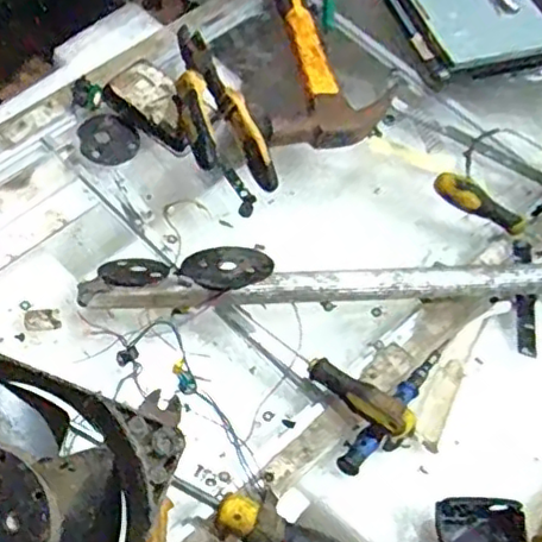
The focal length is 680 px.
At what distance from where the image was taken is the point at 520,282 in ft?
2.003

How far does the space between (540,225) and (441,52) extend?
0.677 ft

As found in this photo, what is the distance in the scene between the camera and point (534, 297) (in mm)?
648

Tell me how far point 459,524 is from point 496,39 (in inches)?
19.54

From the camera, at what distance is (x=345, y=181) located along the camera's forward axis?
0.708m

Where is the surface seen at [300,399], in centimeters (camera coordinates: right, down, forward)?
(2.0, 10.2, 53.7)

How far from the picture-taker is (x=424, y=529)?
506mm

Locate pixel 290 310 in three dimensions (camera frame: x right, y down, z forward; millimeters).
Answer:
(12, 36, 574)

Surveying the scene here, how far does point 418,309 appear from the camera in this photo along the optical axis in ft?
2.008

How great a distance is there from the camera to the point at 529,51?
794mm

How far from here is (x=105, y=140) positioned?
2.041 ft

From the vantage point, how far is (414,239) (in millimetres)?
694

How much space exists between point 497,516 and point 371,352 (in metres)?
0.151

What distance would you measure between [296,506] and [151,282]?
0.204m

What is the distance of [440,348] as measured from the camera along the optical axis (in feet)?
1.997

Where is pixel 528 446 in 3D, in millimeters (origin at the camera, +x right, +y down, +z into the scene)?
(190, 139, 565)

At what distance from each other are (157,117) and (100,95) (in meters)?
0.061

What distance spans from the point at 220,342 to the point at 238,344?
1.5 centimetres
